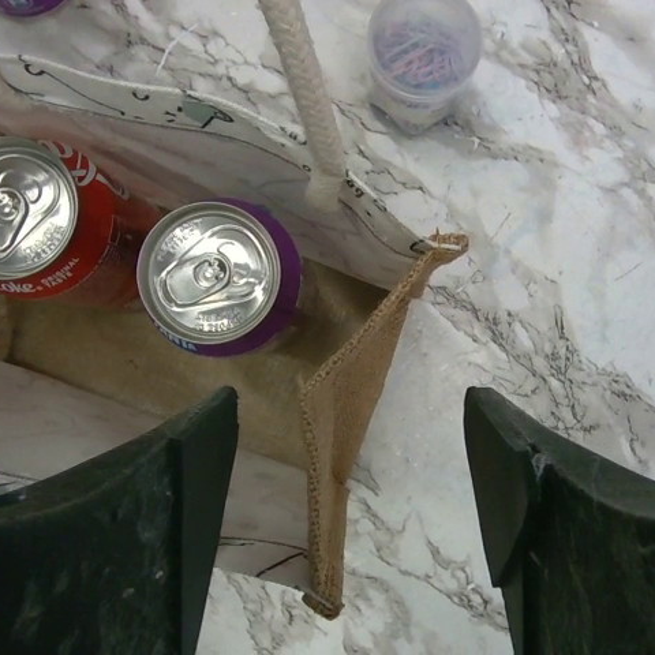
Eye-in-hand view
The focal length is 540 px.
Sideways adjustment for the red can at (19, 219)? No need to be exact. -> 5 inches left.
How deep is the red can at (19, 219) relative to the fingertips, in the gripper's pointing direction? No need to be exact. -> 3 inches.
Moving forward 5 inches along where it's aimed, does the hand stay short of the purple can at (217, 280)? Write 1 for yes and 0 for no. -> 0
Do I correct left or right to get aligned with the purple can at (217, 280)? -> Left.
